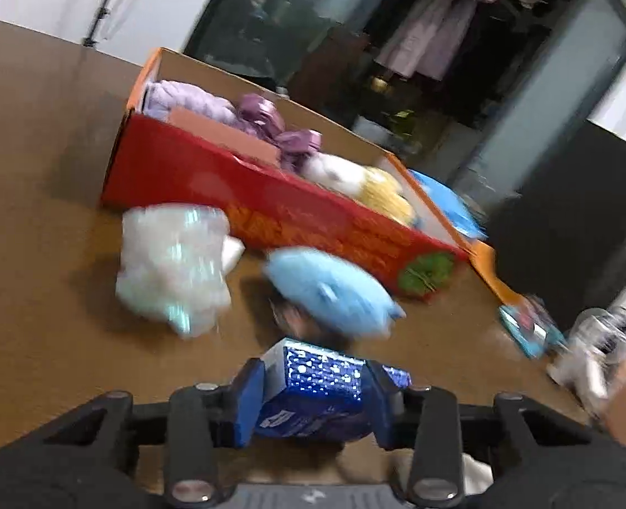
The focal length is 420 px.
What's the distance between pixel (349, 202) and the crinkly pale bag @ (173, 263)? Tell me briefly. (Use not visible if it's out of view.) I'd say 16 cm.
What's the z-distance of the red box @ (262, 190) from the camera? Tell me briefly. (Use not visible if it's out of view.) The depth is 28 cm.
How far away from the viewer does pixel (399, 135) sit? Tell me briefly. Roughly 377 cm from the viewpoint.
